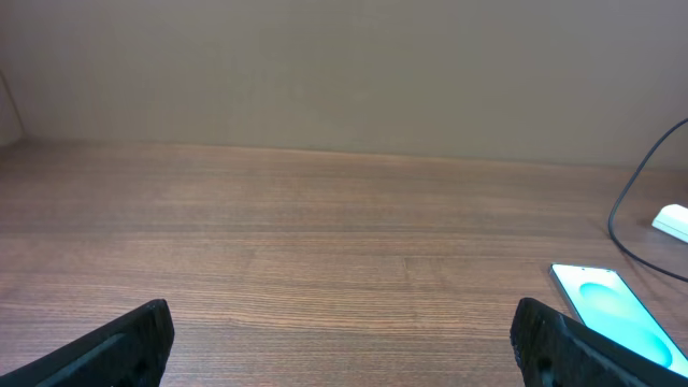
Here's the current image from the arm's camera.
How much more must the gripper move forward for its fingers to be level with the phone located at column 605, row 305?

The phone located at column 605, row 305: 0.182 m.

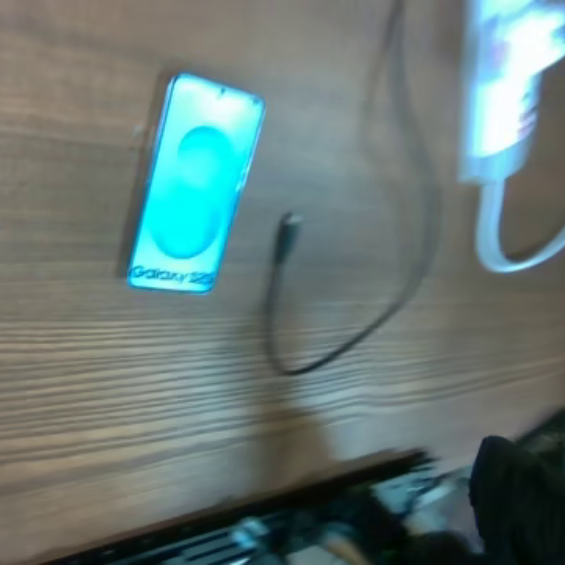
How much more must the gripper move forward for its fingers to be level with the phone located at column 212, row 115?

The phone located at column 212, row 115: 0.296 m.

